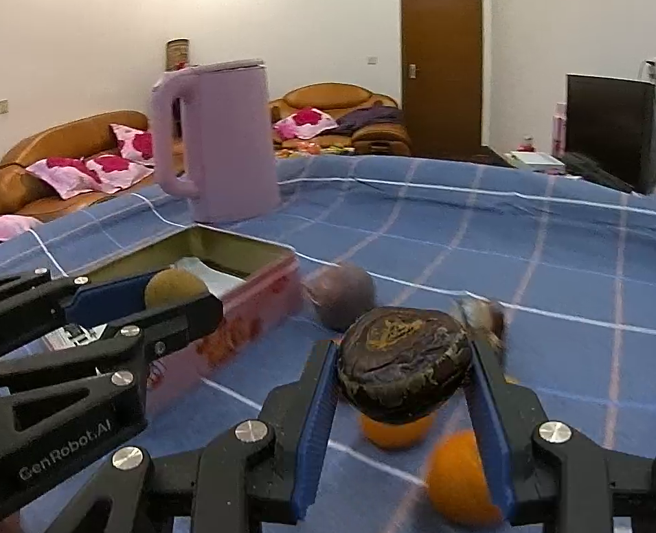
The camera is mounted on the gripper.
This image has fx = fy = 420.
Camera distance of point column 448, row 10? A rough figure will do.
369 cm

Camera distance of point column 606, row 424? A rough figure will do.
19 cm

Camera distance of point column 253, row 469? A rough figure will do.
8 cm

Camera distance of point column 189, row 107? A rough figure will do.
51 cm

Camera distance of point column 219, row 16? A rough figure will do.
396 cm

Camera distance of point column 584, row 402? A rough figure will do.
21 cm

